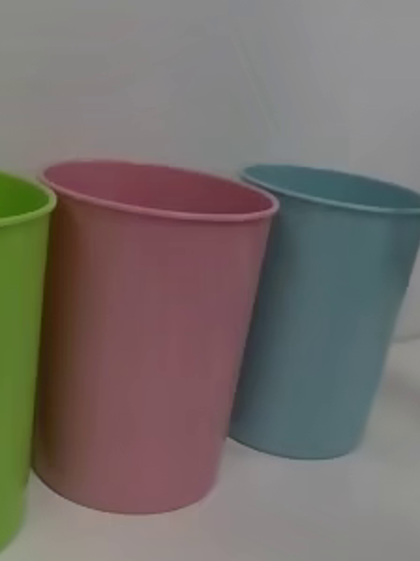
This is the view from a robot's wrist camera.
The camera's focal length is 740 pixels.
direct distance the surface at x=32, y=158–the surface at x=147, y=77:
115mm
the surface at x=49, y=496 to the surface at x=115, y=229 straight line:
209mm
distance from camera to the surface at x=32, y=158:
572mm
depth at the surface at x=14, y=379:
421mm
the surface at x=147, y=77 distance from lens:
611mm
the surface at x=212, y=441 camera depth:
527mm
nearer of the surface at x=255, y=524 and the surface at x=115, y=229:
the surface at x=115, y=229
